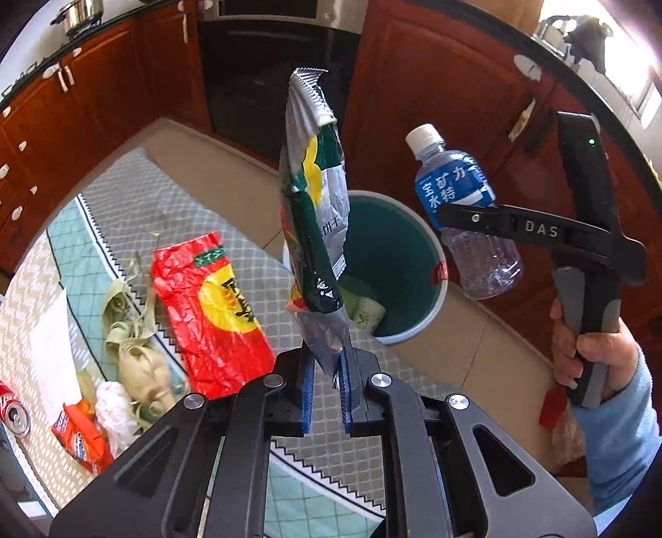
Where along the depth axis is the point at (496, 349), counting from the camera? [cm]
~73.9 centimetres
Tell me the distance from the viewpoint to the point at (411, 107). [cm]
~43.5 centimetres
the point at (478, 315) further from lens than the point at (357, 363)
Write 1 for yes and 0 for no.
1
Say which is more distant from the camera: the point at (513, 373) or the point at (429, 78).
The point at (513, 373)
What's the spatial distance between the point at (429, 78) and the point at (513, 373)? [cm]
~97.8 centimetres
From where this photo was taken, how far away is the point at (376, 100)? [cm]
~46.7 centimetres
how far between the point at (411, 107) and the point at (478, 315)
[cm]
~72.6 centimetres
